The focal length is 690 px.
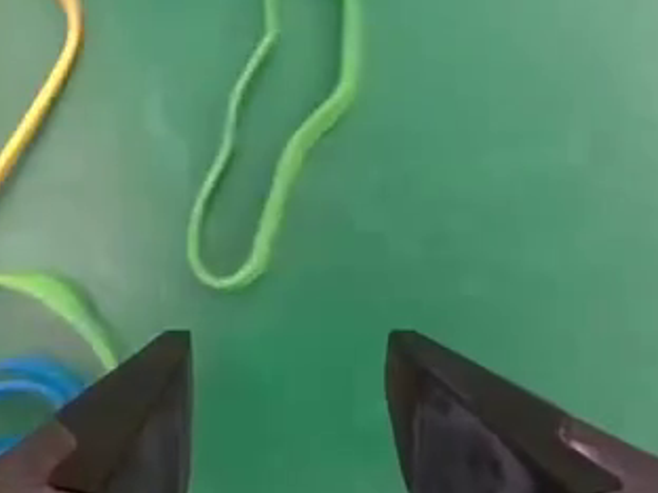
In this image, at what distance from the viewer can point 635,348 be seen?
151mm

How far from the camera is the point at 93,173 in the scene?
138 millimetres

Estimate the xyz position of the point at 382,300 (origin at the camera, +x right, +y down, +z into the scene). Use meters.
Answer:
(0.011, 0.011, 0.145)

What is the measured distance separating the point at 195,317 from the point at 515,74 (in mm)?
87

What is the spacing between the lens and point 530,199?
15.2 centimetres

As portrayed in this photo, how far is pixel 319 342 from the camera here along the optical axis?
14.1cm

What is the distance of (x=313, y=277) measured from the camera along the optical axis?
143 millimetres

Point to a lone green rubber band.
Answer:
[271, 106]

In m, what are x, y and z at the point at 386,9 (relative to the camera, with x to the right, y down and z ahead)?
(0.012, -0.052, 0.153)

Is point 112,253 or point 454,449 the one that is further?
point 112,253

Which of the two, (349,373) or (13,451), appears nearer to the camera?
(13,451)

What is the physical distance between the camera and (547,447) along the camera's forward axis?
71 mm

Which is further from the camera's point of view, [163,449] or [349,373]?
[349,373]

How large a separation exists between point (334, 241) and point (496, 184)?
1.45 inches

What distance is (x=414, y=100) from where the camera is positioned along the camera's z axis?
0.15m

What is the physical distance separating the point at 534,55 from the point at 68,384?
12.1 centimetres

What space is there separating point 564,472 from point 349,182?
0.294 ft

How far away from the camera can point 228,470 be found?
5.33 inches
